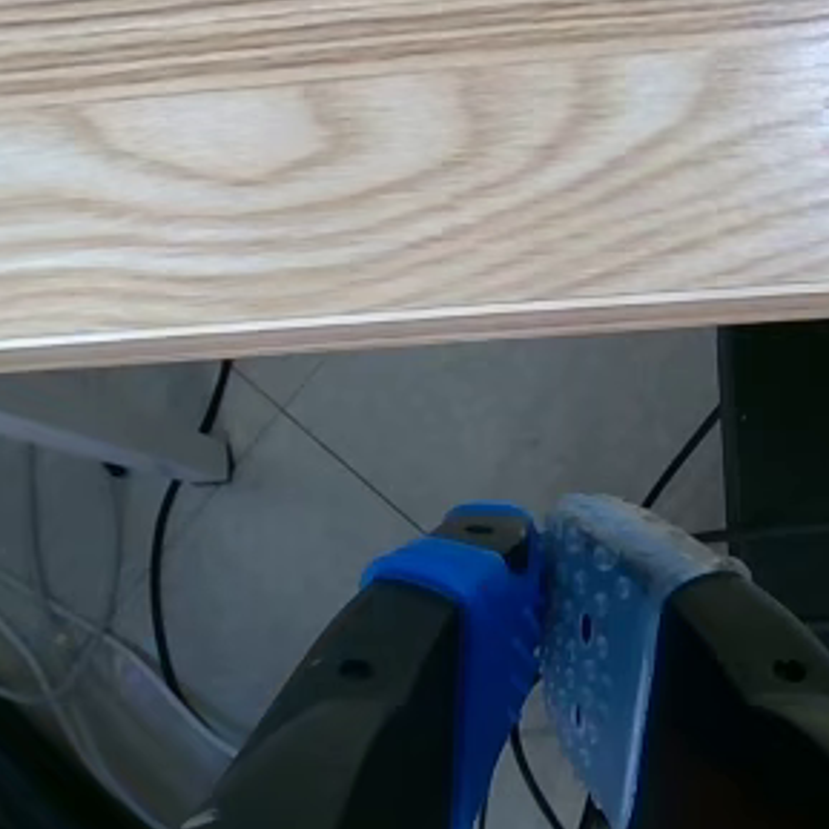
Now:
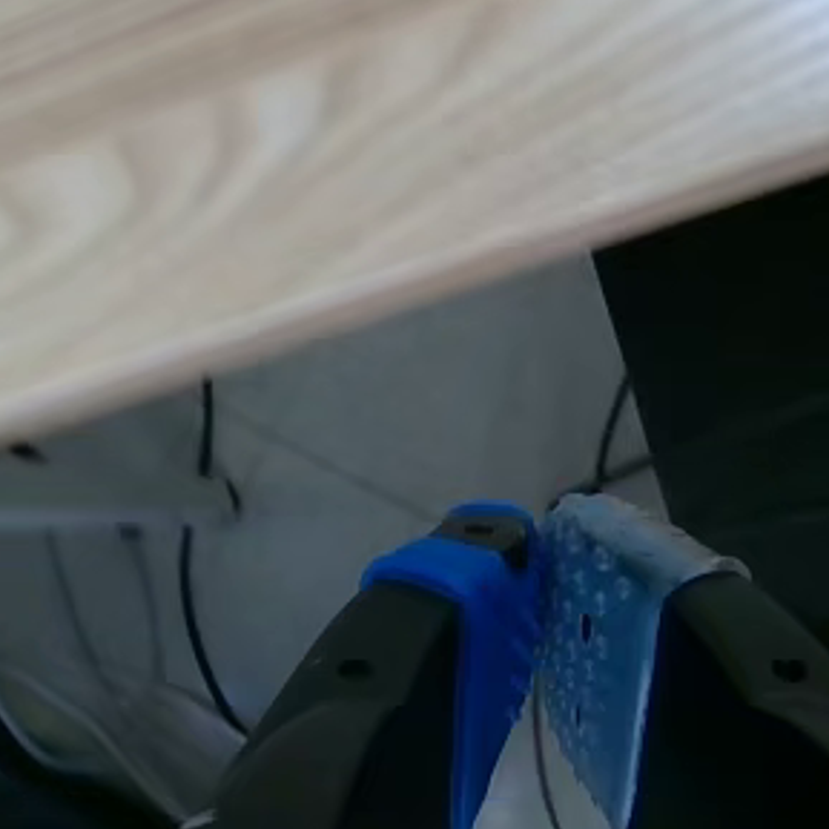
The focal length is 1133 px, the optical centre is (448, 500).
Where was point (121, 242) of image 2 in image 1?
[435, 175]
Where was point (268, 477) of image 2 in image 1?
[269, 450]
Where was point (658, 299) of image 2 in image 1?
[780, 374]
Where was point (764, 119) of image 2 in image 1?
out of view
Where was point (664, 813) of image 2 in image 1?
on the gripper
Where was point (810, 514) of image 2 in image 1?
out of view
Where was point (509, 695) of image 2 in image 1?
on the gripper
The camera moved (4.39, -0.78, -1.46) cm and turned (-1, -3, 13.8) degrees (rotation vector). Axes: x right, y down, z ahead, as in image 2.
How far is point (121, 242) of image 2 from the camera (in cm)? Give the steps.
In image 1: (435, 175)
Lens distortion: small
With the camera's turn undone = (435, 175) rotated by (1, 3, -13.8) degrees = (414, 159)
Disparity in x = 414 - 121 = 293 px
Pixels from centre = 414 - 448 = -34 px
Depth = (focal length * move right - pixels from centre * move ahead) / disparity = (1133 * 4.39 - (-34) * (-1.46)) / 293 = (4973.87 - 49.64) / 293 = 4924.23 / 293 = 16.8 cm
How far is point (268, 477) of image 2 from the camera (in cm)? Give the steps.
In image 1: (269, 450)
Lens distortion: small
With the camera's turn undone = (269, 450) rotated by (1, 3, -13.8) degrees = (320, 468)
Disparity in x = 320 - 268 = 52 px
Pixels from centre = 320 - 448 = -128 px
Depth = (focal length * move right - pixels from centre * move ahead) / disparity = (1133 * 4.39 - (-128) * (-1.46)) / 52 = (4973.87 - 186.88) / 52 = 4786.99 / 52 = 92.1 cm
